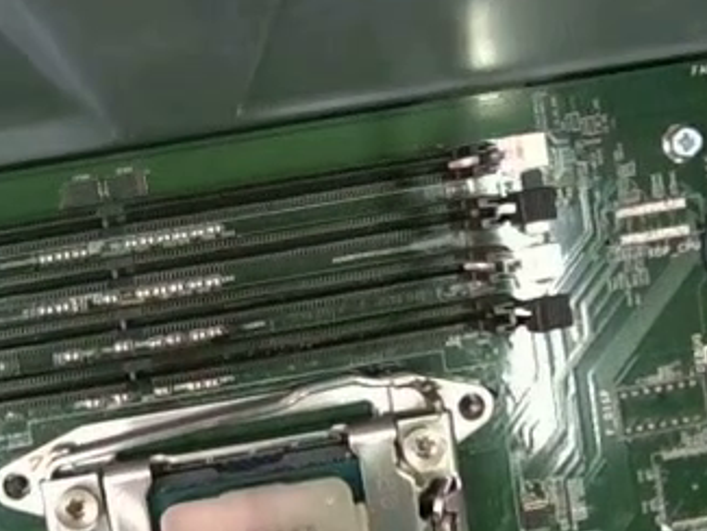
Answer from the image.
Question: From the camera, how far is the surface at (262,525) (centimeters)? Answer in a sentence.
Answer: It's 16.8 centimeters away.

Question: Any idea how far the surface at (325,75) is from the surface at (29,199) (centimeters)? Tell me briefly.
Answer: approx 7.0 centimeters

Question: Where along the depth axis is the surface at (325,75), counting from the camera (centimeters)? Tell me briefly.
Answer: Depth: 13.1 centimeters.

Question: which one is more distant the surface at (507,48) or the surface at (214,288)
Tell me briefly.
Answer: The surface at (214,288), I'd say.

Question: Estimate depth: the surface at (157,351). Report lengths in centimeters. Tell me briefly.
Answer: Around 16.9 centimeters.

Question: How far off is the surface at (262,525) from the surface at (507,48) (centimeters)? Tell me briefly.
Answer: 9.9 centimeters or so.

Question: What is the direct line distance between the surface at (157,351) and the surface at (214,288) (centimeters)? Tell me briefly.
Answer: Around 1.7 centimeters.

